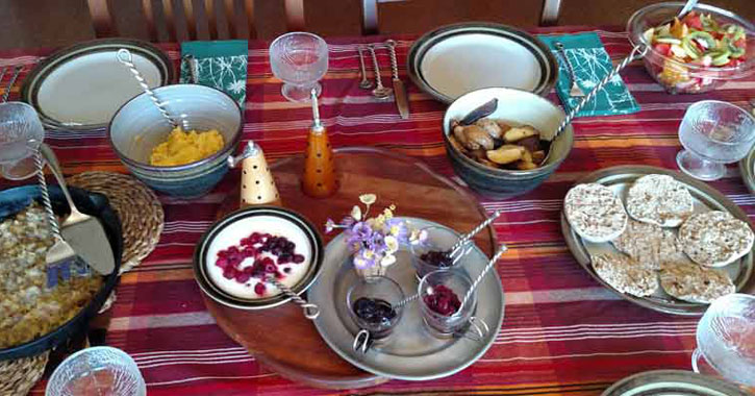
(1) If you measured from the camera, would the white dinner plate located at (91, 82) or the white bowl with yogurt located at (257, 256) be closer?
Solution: That's the white bowl with yogurt.
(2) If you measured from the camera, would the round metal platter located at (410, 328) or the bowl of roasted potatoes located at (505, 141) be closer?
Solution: That's the round metal platter.
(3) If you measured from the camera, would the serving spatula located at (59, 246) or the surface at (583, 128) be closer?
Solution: That's the serving spatula located at (59, 246).
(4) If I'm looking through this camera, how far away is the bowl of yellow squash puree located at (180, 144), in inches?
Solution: It's 61.6 inches away.
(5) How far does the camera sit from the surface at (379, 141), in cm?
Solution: 168.9 centimetres.
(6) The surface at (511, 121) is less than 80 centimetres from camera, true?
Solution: No
